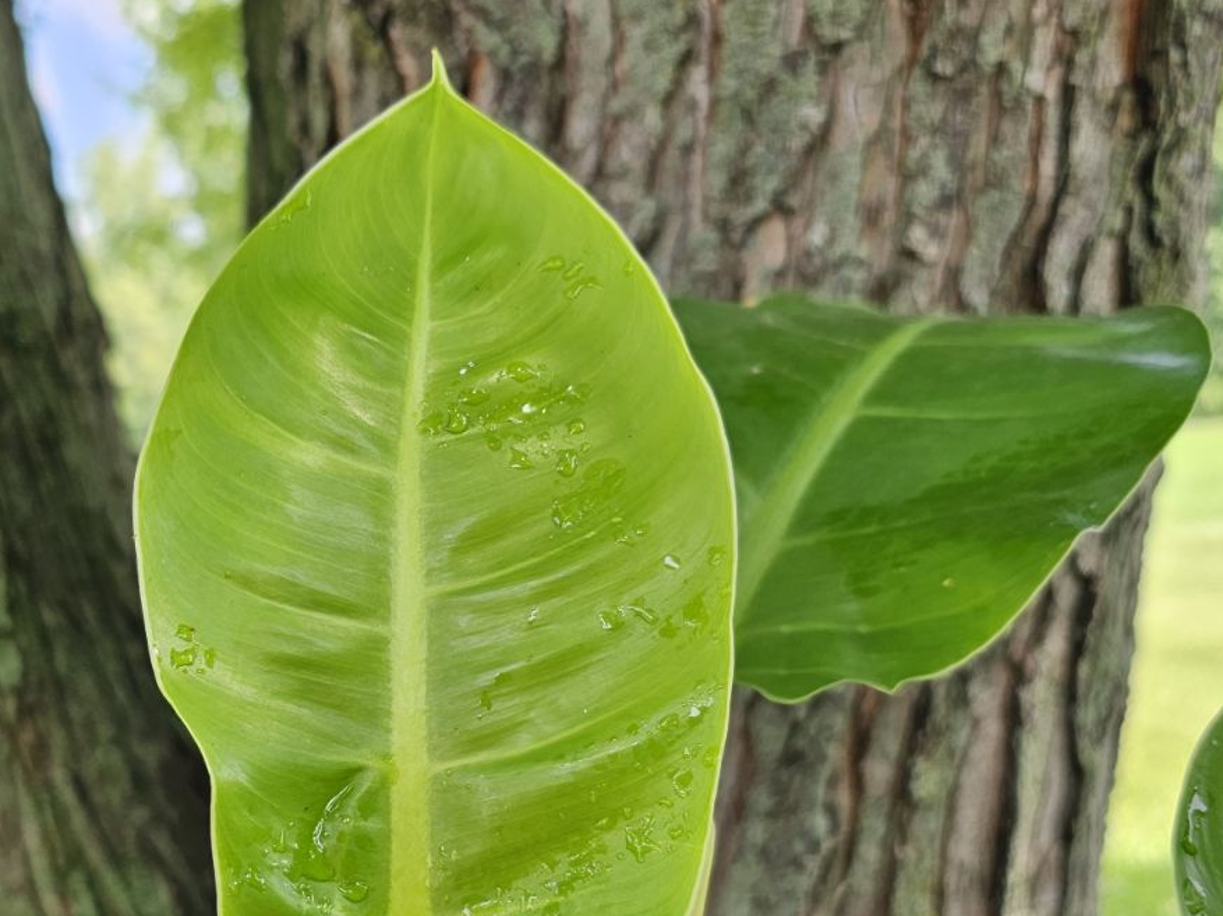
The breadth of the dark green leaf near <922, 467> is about 0.09 meters.
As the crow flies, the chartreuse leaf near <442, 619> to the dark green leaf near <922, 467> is 0.20 meters.
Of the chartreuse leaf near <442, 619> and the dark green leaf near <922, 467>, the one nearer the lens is the chartreuse leaf.
